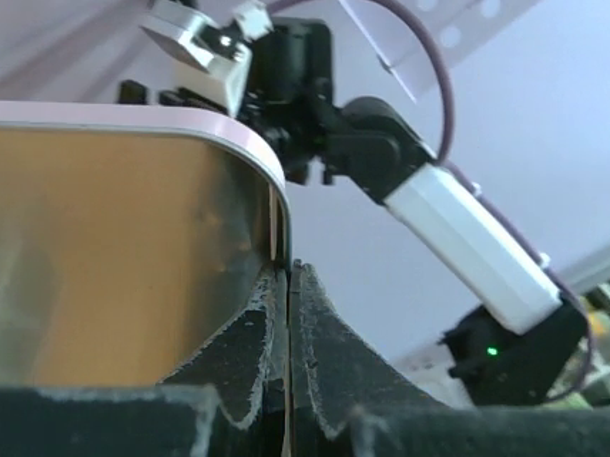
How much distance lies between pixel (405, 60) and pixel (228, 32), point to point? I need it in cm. approx. 20.2 centimeters
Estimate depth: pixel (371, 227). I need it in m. approx. 0.867 meters
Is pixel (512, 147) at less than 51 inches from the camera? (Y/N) Y
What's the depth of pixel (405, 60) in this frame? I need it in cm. approx. 52.4 centimeters
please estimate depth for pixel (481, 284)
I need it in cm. approx. 52.4 centimeters
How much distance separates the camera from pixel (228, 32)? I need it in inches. approx. 14.7 inches
